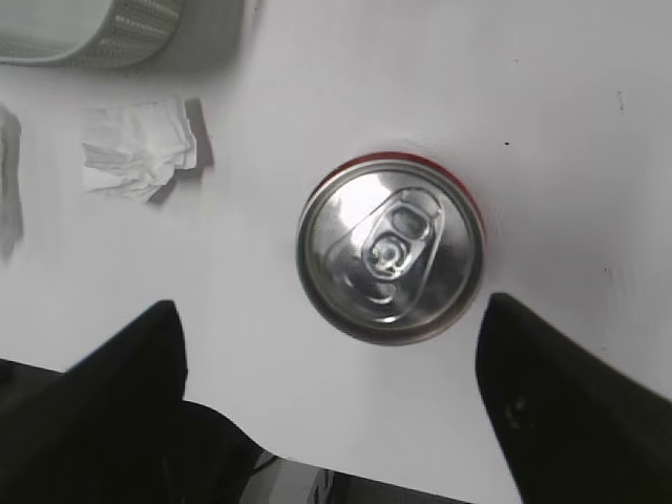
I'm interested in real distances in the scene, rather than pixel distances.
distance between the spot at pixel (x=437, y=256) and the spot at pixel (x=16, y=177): 12 in
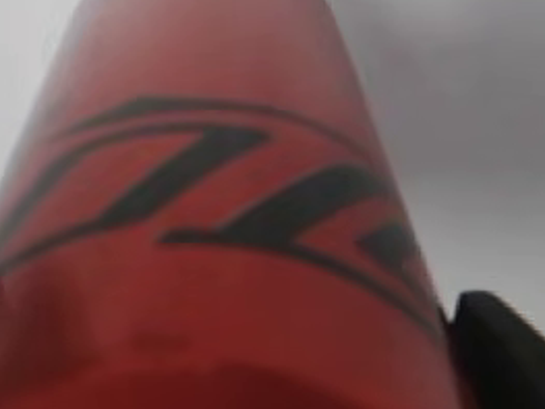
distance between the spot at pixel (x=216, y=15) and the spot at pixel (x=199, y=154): 2 in
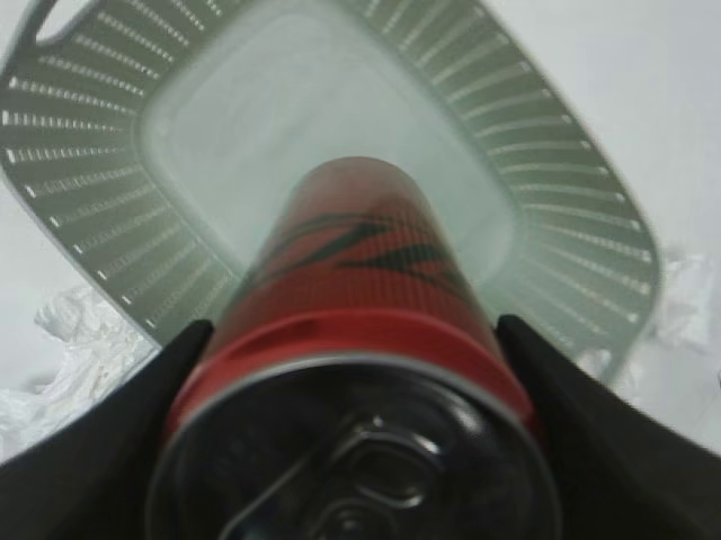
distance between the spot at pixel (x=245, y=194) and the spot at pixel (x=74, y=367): 5 in
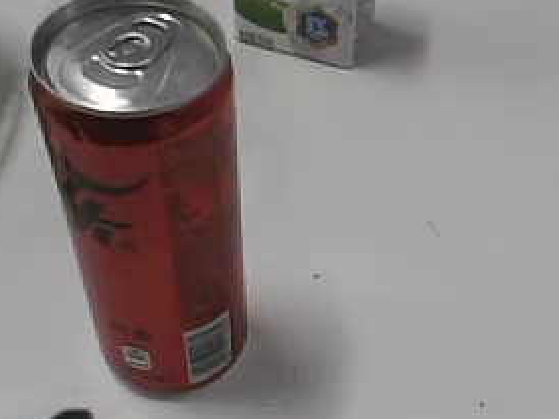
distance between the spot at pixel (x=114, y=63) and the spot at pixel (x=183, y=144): 1 in
